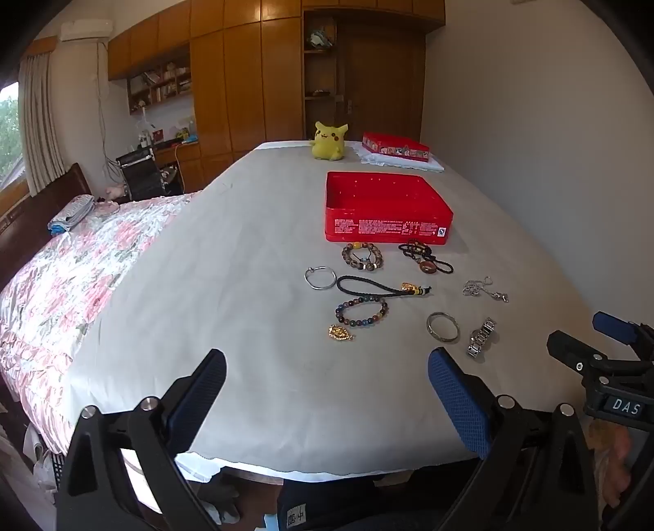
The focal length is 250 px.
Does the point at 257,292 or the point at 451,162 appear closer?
the point at 257,292

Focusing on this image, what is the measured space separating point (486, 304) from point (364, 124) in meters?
2.834

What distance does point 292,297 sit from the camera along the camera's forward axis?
35.1cm

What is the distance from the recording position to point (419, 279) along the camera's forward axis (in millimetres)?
381

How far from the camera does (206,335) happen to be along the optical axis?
0.971 ft

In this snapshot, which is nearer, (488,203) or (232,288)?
(232,288)

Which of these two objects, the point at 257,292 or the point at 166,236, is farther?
the point at 166,236

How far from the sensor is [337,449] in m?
0.203

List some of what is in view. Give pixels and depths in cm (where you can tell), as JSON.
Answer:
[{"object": "open red tin box", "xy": [386, 210]}, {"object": "silver bangle", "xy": [442, 326]}, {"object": "floral quilt", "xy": [61, 294]}, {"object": "multicoloured bead bracelet", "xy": [361, 311]}, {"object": "steel watch", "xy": [481, 337], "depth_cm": 28.4}]

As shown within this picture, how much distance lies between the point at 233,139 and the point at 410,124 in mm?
2013

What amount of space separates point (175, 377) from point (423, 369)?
0.297 meters

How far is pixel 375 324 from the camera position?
1.034ft

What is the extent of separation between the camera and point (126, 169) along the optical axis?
1680 mm

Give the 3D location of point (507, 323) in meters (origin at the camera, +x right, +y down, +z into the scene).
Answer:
(0.276, 0.069, 0.307)

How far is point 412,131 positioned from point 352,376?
3.096 metres

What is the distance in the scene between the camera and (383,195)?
2.042 feet

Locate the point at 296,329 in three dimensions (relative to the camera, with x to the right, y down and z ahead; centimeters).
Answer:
(-3.8, 6.5, 30.8)

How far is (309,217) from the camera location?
0.536 metres
